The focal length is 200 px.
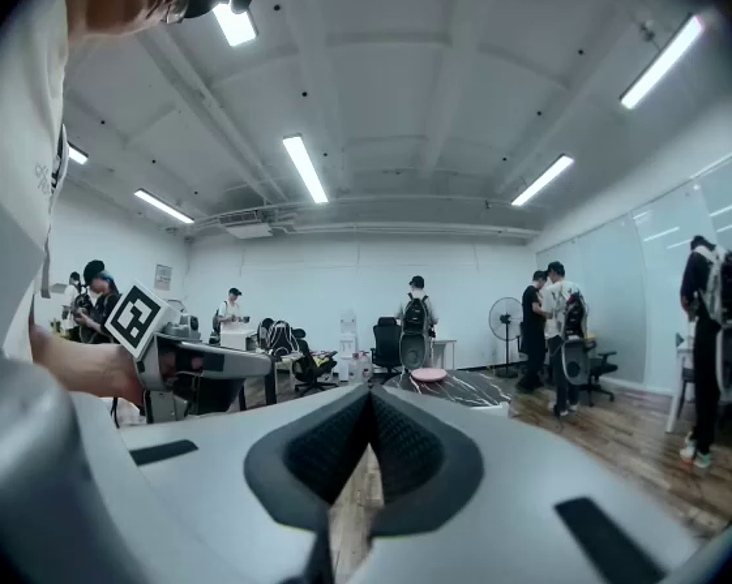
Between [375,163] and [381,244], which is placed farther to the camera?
[381,244]

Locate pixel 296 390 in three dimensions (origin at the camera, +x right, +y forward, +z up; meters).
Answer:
(-1.056, 2.745, -1.498)

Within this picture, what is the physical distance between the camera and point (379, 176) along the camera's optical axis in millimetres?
3346

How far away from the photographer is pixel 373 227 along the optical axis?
3.324 m

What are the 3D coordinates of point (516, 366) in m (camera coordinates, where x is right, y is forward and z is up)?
(2.917, 3.158, -1.464)

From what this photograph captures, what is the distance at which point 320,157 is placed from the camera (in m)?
2.753

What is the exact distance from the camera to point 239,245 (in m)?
4.024

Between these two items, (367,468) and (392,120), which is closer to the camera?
(367,468)

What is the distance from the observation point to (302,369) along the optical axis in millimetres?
2447

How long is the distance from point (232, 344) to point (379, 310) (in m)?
2.502

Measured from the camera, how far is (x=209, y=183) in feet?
8.976

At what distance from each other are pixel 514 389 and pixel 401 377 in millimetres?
2286

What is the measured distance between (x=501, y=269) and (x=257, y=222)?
4.861m

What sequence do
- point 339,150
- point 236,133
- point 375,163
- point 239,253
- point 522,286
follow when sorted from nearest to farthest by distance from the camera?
point 236,133
point 339,150
point 375,163
point 522,286
point 239,253

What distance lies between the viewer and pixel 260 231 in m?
3.586

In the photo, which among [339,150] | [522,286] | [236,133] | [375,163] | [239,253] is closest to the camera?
[236,133]

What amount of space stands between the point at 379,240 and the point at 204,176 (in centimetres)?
343.2

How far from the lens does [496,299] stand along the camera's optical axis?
3.524 metres

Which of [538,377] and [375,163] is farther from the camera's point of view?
[375,163]

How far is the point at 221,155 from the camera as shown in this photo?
2.245 meters

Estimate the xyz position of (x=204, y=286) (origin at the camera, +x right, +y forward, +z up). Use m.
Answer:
(-3.826, 3.942, 0.143)

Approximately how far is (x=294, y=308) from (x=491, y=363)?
4023 millimetres

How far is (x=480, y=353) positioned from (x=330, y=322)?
2958mm
